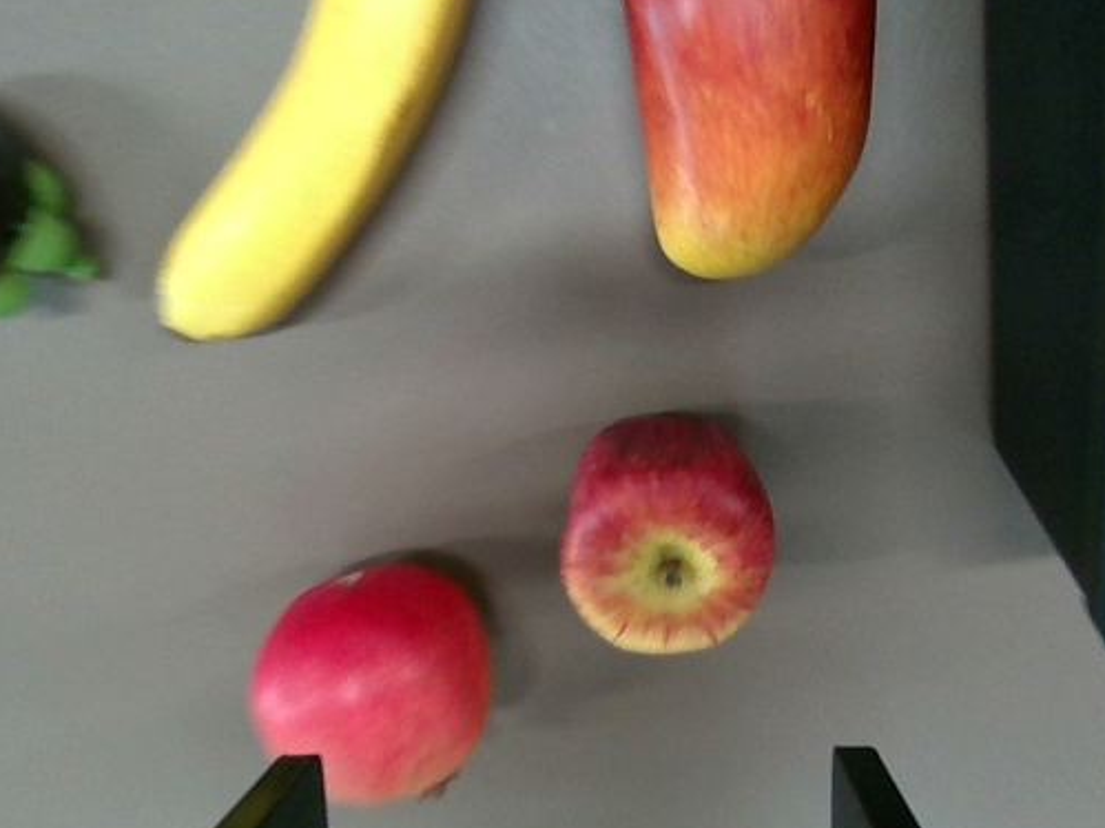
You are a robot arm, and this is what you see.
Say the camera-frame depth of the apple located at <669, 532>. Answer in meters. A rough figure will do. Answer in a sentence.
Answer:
In camera coordinates, the apple located at <669, 532> has a depth of 0.25m.
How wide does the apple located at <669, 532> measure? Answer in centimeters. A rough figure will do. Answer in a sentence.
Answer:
The apple located at <669, 532> is roughly 6cm across.
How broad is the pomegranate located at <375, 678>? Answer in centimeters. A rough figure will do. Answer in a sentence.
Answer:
The pomegranate located at <375, 678> is roughly 8cm across.
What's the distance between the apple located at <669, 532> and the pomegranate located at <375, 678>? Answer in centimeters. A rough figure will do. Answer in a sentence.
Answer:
Taking depth into account, the apple located at <669, 532> and the pomegranate located at <375, 678> are 10cm apart.
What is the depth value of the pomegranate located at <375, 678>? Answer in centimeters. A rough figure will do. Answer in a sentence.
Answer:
Seen from the camera, the pomegranate located at <375, 678> lies at a depth of 27cm.
